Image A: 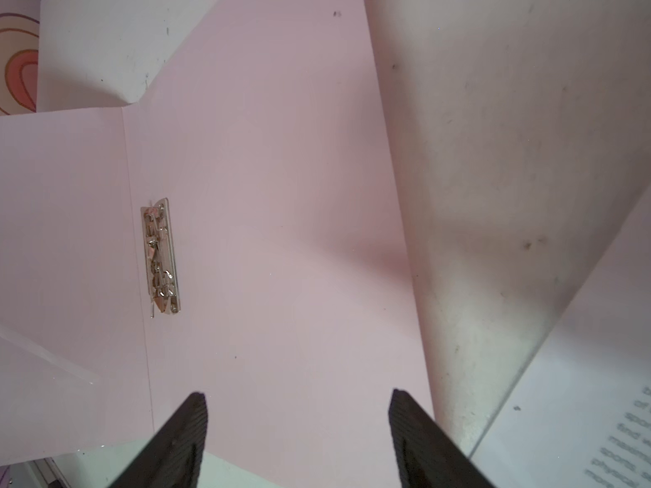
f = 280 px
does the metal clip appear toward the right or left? left
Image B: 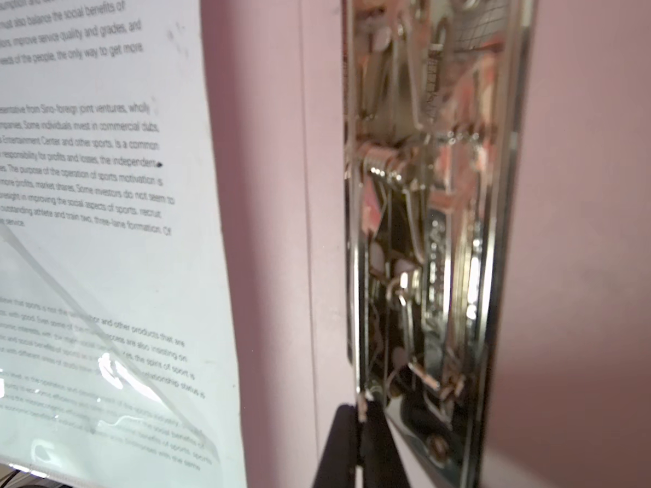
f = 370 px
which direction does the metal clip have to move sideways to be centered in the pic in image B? left
